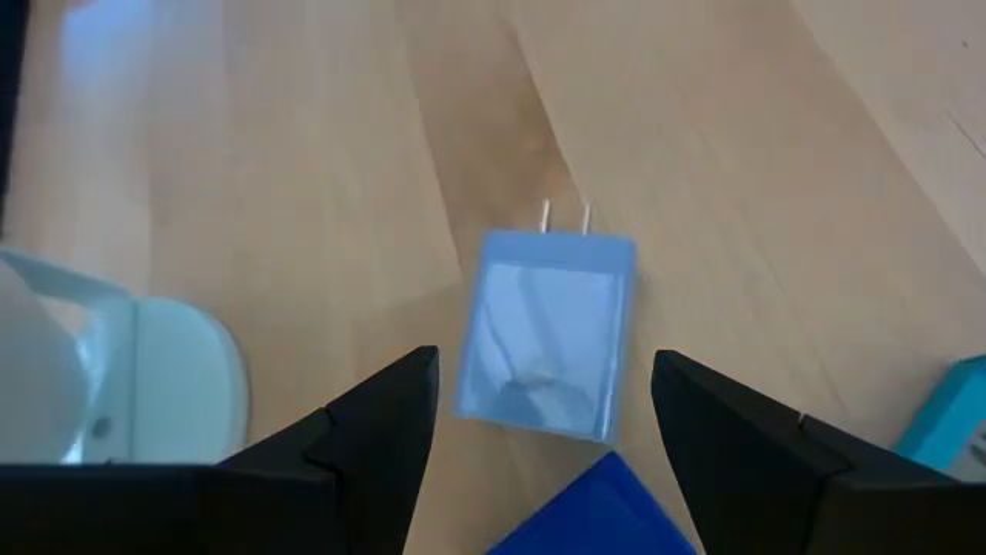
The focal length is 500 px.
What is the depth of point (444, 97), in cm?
20.3
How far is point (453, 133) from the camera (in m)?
0.197
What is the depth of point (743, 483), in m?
0.073
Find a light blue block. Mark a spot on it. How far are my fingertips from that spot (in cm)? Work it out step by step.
Where the fingertips would meet: pixel (543, 369), depth: about 11.0 cm
Light blue block: pixel (552, 295), depth: about 13.8 cm
Ahead = object depth - fingertip depth = 13.8 - 11.0 = 2.8 cm
Right of the fingertips: about 0.5 cm
Down from the fingertips: about -1.6 cm
Total distance = sqrt(ahead^2 + right^2 + down^2) = sqrt(2.8^2 + 0.5^2 + (-1.6)^2) = 3.3 cm
